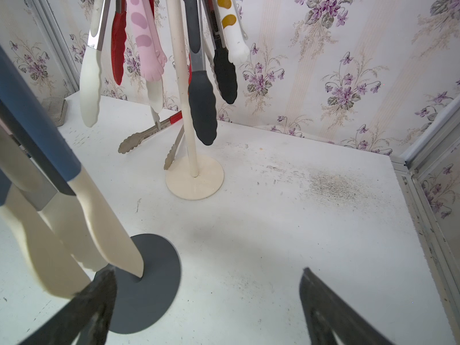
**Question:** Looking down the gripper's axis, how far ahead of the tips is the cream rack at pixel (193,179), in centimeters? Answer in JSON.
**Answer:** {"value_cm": 33.7}

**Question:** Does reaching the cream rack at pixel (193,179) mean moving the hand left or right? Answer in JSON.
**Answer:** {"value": "left"}

